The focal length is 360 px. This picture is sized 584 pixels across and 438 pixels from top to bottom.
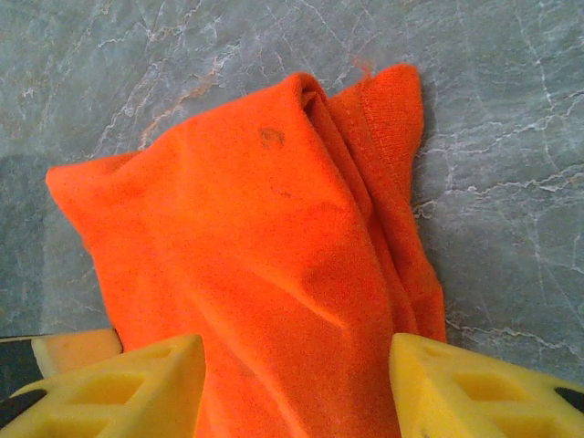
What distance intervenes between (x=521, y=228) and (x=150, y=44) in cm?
21.3

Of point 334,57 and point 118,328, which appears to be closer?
point 334,57

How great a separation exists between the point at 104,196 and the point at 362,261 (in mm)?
127

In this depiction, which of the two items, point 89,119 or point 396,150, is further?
point 89,119

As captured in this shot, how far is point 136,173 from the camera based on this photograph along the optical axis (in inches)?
6.24

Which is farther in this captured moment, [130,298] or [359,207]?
[130,298]

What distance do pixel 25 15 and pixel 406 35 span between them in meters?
0.328

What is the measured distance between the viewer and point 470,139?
121 millimetres

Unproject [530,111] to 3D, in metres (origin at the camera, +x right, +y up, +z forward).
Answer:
(0.074, 0.033, 0.111)

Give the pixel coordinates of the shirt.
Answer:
(255, 246)

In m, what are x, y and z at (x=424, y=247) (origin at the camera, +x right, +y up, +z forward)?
(0.048, -0.012, 0.133)

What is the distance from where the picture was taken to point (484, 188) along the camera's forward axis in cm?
12.0

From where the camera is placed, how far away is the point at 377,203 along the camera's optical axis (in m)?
0.126

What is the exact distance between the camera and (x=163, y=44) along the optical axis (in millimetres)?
203

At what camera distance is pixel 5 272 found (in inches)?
14.44

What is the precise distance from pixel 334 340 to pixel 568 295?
0.074 metres

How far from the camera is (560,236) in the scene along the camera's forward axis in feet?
0.359

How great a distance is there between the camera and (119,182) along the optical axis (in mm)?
162
